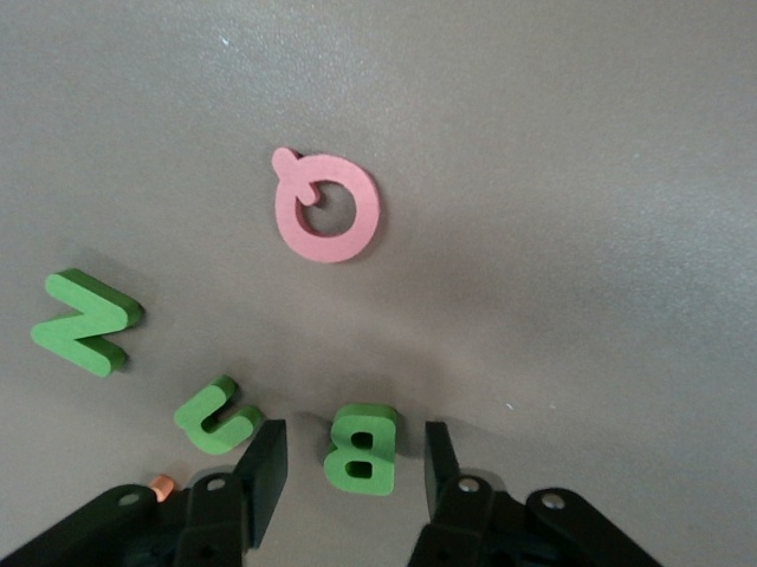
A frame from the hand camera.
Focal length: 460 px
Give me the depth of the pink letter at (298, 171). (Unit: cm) 13.7
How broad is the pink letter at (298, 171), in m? 0.032
